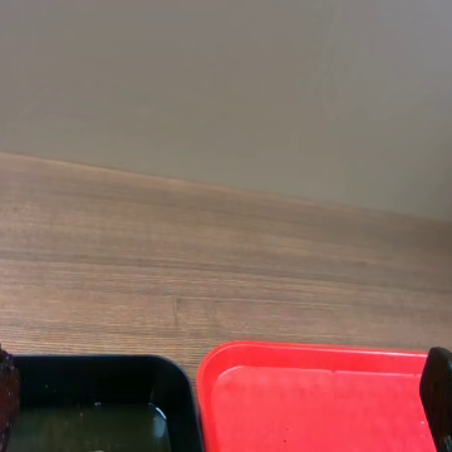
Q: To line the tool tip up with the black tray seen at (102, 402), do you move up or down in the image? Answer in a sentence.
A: Move the hand down.
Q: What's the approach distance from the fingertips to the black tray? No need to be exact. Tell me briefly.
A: Estimated 118 mm.
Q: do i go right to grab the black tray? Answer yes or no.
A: no
